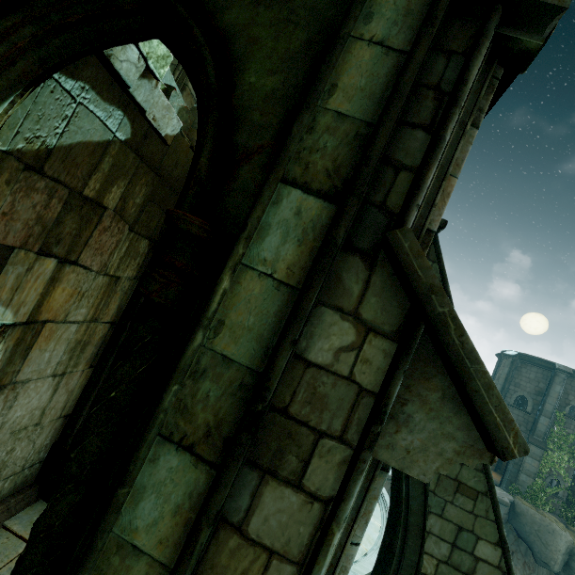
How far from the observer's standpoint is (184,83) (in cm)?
651

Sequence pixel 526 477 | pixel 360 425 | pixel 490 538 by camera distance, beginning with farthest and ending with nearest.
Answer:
1. pixel 526 477
2. pixel 490 538
3. pixel 360 425

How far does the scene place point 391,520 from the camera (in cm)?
533

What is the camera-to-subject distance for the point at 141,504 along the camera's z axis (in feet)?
4.90

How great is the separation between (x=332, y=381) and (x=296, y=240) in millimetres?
751

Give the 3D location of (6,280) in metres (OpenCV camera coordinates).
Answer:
(-3.31, -0.08, 3.58)

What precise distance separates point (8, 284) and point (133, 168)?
2254 mm

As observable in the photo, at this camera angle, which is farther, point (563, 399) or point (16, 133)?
point (563, 399)

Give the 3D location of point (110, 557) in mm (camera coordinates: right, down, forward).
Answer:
(-850, 1300, 1477)

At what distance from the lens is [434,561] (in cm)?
481

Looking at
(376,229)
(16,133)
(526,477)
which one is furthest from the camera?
(526,477)

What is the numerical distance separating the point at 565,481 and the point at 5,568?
29201 mm

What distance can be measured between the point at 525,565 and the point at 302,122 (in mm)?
28263

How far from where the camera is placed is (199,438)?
1505 millimetres

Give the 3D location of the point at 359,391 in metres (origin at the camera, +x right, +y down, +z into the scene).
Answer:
(0.36, 0.52, 1.51)

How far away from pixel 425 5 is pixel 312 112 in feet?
2.96

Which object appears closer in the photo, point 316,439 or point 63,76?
point 316,439

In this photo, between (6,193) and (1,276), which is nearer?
(6,193)

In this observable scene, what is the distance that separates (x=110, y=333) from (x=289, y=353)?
18.0 ft

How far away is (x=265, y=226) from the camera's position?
161 cm

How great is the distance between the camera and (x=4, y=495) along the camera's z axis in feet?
16.5

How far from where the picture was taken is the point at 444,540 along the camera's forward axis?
4.83m

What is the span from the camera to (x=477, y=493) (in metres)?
4.88
